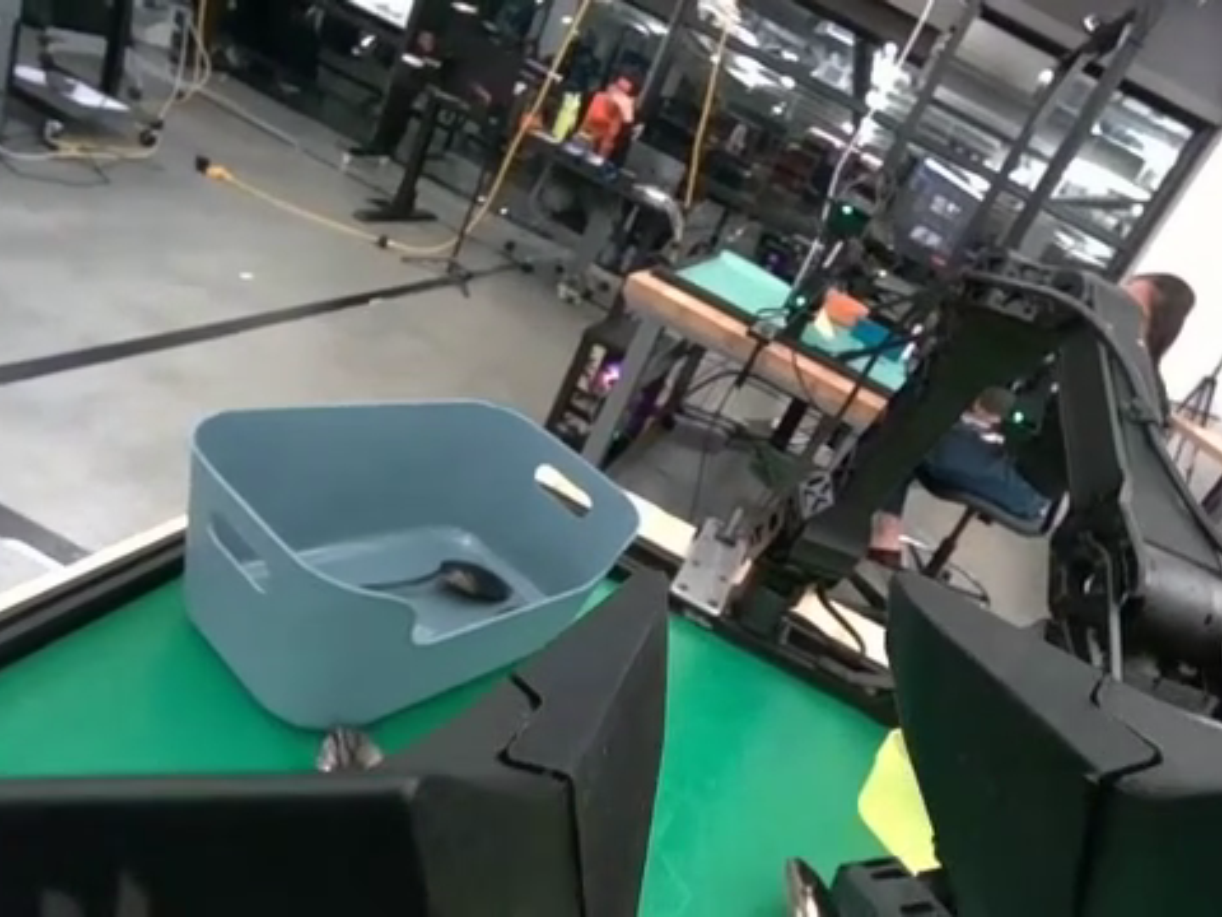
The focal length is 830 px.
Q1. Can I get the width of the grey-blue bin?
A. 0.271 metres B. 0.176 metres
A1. A.

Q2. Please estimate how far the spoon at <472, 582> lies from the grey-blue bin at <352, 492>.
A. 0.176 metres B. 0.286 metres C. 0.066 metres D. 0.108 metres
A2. D.

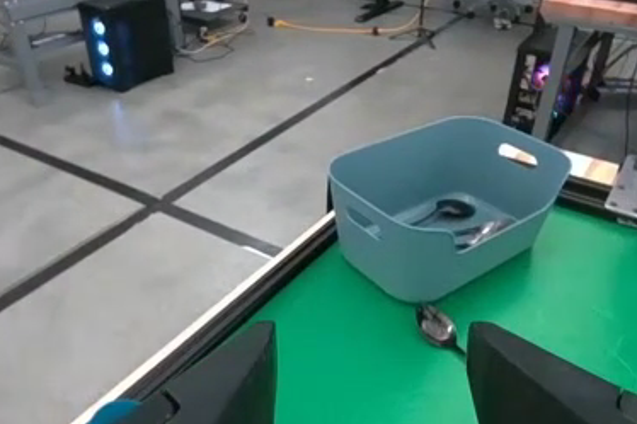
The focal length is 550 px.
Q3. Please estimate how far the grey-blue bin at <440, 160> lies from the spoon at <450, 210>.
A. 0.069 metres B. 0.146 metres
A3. A.

